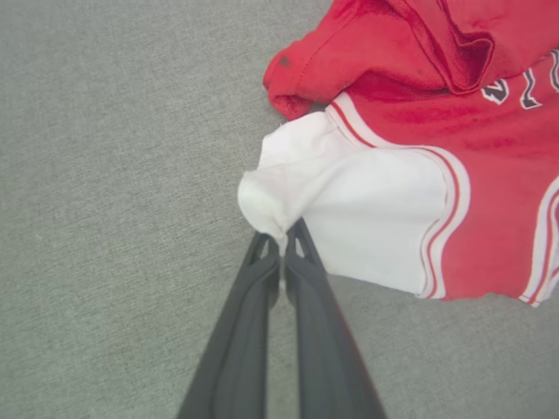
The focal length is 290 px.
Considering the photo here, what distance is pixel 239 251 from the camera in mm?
186

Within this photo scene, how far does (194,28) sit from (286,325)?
23.7cm

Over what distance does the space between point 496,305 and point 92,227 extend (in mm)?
275

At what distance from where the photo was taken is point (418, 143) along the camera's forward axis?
0.186 metres

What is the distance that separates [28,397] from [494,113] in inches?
14.04

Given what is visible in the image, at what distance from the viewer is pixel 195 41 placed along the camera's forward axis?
8.86 inches

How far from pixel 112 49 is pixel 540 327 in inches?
14.96

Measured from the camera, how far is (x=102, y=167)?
0.203 meters

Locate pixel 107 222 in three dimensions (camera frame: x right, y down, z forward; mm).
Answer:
(-114, 8, 194)

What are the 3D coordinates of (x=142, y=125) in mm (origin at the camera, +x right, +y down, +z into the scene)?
(-99, -61, 208)

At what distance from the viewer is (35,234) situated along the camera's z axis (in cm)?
19.6

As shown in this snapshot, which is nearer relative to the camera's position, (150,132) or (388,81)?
(388,81)

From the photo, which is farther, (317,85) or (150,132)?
(150,132)

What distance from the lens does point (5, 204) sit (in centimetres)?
20.2

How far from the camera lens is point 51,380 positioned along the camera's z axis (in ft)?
0.580

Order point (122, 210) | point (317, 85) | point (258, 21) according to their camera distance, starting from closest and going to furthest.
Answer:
point (317, 85)
point (122, 210)
point (258, 21)

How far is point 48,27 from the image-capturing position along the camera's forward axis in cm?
24.3

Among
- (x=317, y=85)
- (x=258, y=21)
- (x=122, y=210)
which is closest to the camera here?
(x=317, y=85)

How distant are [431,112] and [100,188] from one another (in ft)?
0.762

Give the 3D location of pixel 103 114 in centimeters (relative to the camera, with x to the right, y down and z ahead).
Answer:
(-13.0, -7.1, 21.2)

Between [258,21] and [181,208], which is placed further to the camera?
[258,21]

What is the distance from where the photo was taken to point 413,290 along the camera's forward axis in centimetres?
17.1
